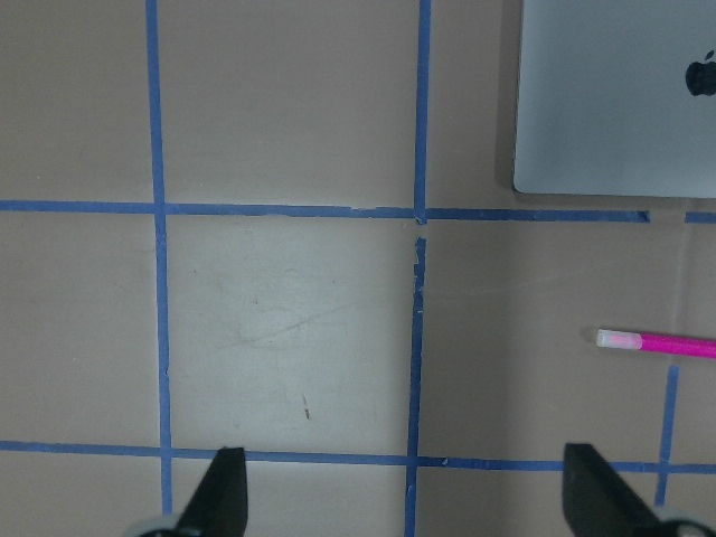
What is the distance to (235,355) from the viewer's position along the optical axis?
496 millimetres

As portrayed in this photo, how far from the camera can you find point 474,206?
47.0 cm

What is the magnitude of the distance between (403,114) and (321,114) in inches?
2.87

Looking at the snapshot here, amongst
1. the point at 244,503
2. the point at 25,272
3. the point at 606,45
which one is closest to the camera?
the point at 244,503

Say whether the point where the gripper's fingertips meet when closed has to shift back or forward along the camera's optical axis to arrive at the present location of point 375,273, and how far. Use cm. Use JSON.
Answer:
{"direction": "forward", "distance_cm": 32.1}

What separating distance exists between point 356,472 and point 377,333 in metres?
0.141

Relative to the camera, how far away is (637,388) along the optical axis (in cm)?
48.8

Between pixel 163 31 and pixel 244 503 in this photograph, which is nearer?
pixel 244 503

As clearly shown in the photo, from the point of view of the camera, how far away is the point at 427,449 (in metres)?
0.502

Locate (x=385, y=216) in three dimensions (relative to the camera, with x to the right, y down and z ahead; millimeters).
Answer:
(22, -50, 474)

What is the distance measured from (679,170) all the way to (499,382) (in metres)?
0.246

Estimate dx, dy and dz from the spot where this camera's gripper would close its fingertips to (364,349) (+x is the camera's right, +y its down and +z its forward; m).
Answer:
(-0.009, 0.017, 0.331)

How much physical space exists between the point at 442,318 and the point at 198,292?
0.756ft

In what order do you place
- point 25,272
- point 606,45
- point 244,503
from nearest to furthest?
point 244,503 → point 606,45 → point 25,272

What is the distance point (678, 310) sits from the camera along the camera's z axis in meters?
0.477

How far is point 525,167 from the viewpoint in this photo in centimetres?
45.6

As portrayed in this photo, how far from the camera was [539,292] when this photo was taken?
0.479m

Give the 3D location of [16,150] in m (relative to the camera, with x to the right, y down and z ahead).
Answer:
(-0.318, -0.111, 0.476)

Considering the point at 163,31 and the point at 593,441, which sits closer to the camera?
the point at 163,31

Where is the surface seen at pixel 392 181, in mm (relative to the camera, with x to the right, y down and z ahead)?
(28, -80, 470)

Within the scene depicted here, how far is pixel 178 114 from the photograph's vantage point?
468 mm

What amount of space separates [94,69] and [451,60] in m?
0.318

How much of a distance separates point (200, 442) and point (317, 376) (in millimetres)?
134

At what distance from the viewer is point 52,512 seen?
1.717ft

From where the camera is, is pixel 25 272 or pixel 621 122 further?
pixel 25 272

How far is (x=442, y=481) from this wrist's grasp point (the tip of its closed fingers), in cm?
38.2

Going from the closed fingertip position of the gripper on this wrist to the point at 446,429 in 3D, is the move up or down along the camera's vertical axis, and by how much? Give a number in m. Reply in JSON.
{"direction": "down", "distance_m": 0.095}
